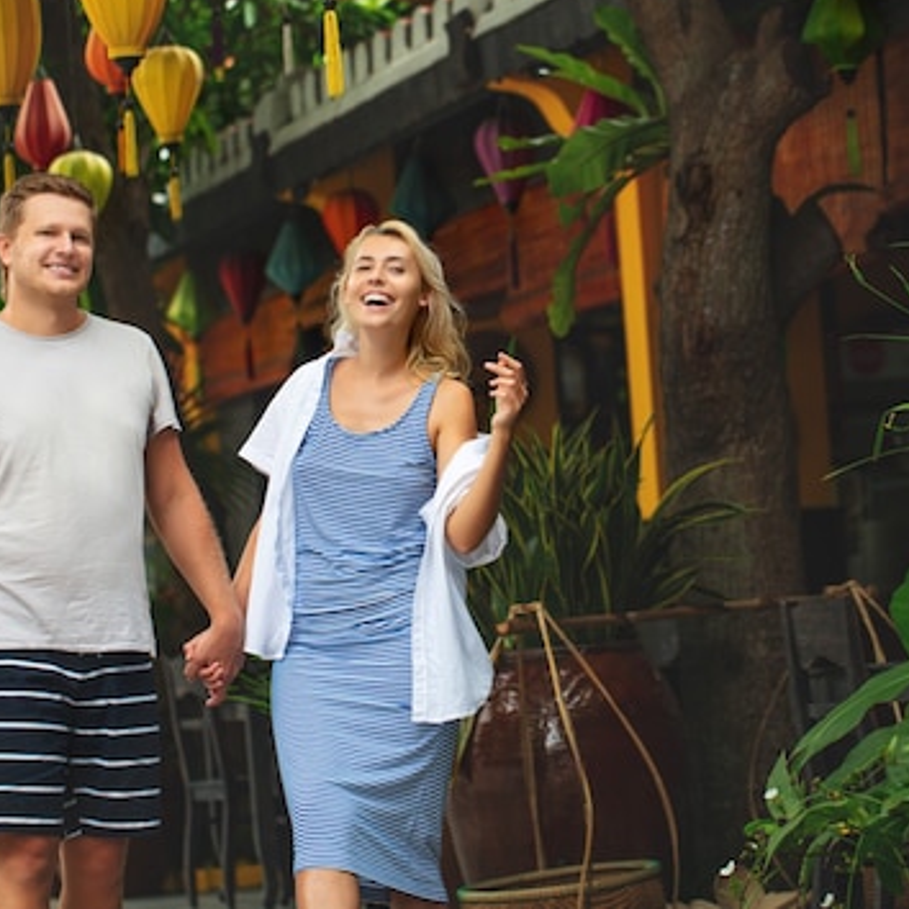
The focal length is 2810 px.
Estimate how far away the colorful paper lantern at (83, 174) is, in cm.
1161.7
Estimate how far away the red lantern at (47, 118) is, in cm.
1159.4
